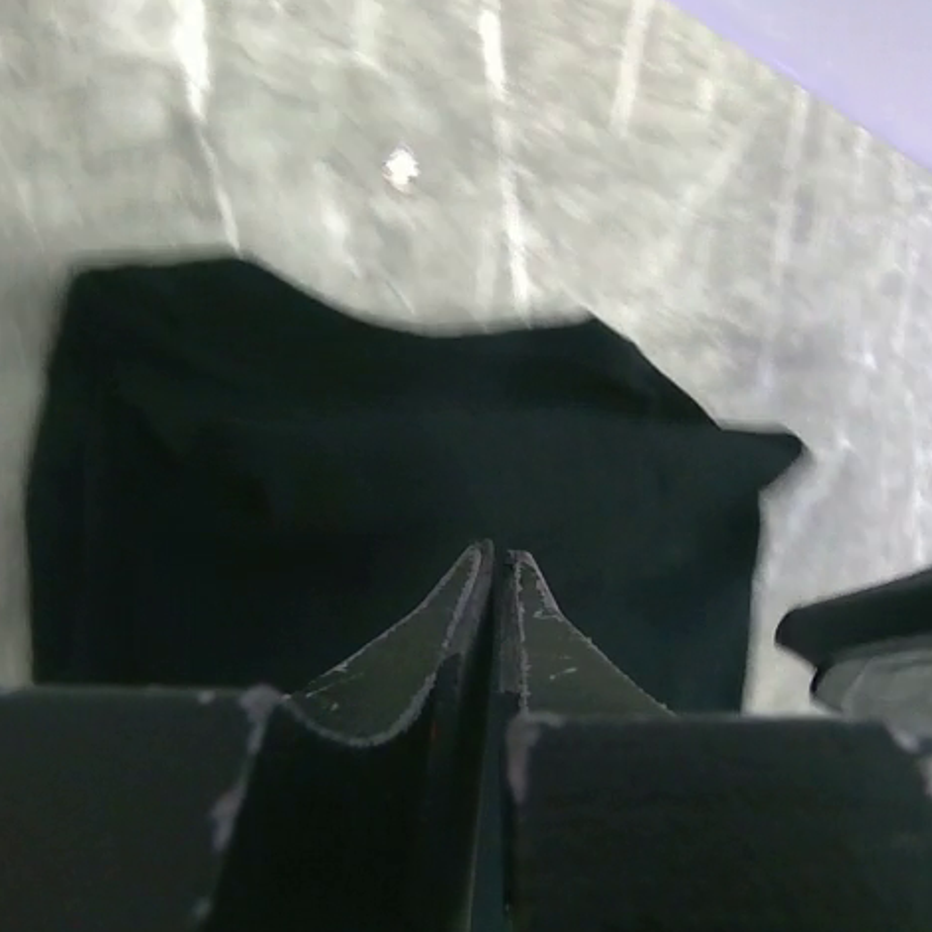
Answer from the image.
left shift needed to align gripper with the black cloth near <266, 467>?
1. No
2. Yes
2
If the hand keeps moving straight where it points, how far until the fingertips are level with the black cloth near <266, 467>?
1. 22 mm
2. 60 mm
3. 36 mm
3
